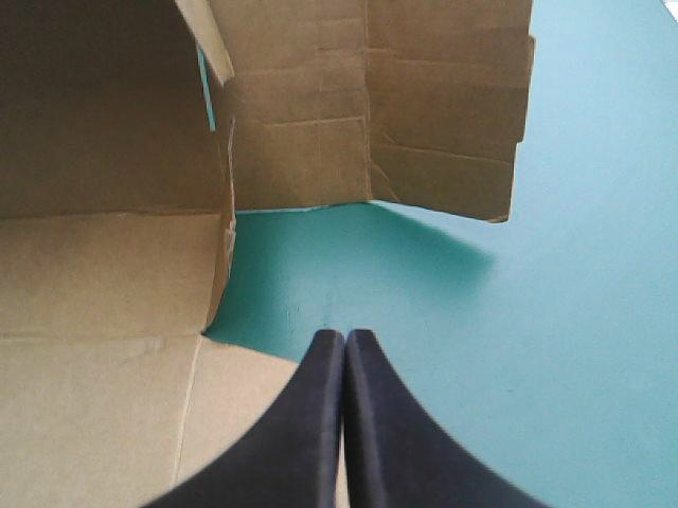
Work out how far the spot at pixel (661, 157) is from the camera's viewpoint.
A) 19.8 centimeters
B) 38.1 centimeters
B) 38.1 centimeters
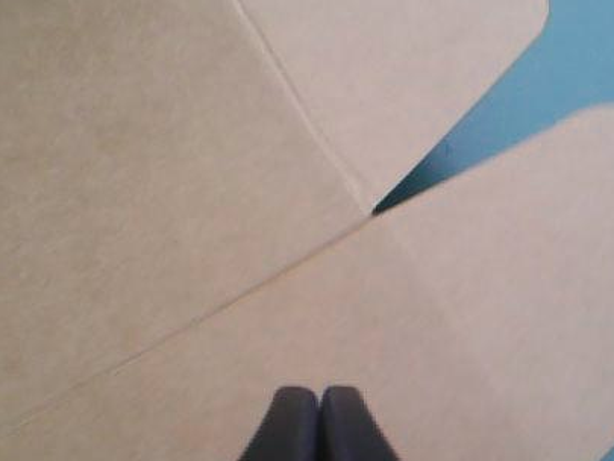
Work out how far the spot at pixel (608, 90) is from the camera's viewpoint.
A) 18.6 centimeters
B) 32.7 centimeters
B) 32.7 centimeters
